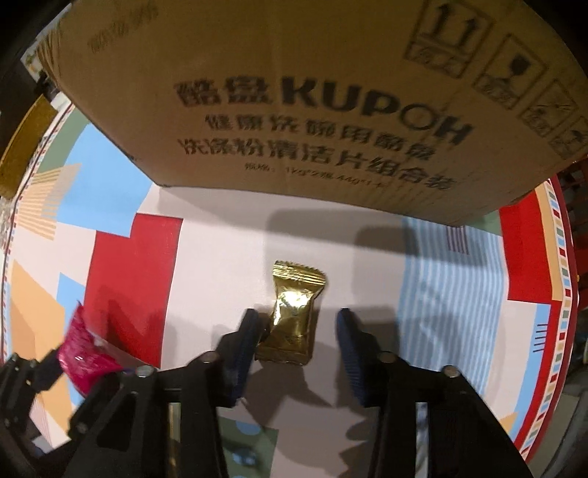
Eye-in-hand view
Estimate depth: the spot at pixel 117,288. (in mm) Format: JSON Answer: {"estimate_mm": 128}
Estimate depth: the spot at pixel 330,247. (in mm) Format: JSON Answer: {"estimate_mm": 133}
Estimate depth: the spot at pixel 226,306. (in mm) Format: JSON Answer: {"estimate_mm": 126}
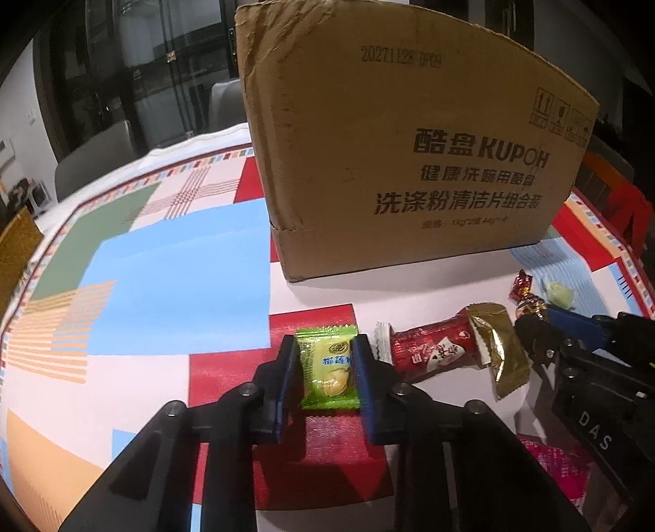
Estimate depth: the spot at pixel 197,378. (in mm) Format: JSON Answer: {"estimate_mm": 116}
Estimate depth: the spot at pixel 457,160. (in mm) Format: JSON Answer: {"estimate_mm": 99}
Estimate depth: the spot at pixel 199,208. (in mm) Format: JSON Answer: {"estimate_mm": 225}
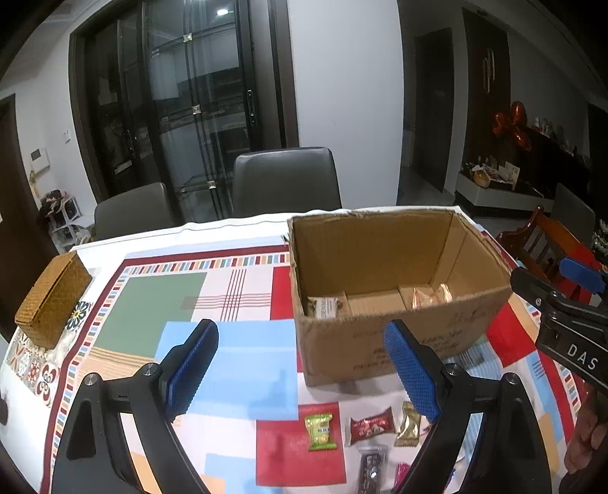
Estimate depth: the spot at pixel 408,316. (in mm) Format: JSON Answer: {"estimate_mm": 161}
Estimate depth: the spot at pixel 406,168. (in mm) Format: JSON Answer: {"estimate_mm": 3078}
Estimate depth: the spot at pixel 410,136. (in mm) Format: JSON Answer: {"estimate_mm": 2783}
